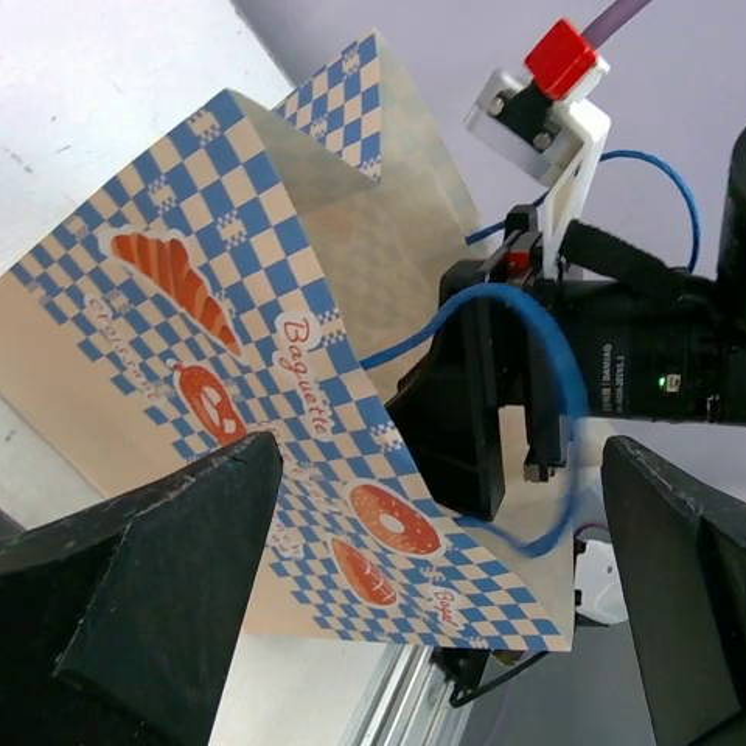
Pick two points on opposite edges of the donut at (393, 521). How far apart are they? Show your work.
Actual size ≈ 4.7 cm
Edge pixels: (351, 489), (433, 553)
Apparent size = sqrt((433 - 351)^2 + (553 - 489)^2) = 104 px
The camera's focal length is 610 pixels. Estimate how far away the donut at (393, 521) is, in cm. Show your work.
Depth = focal length * actual size / apparent size = 610 * 4.7 / 104 = 27.6 cm
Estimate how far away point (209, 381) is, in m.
0.28
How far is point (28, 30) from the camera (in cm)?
42.7
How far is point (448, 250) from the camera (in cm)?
32.2
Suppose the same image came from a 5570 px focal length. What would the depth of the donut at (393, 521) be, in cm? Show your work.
Depth = focal length * actual size / apparent size = 5570 * 4.7 / 104 = 251.7 cm
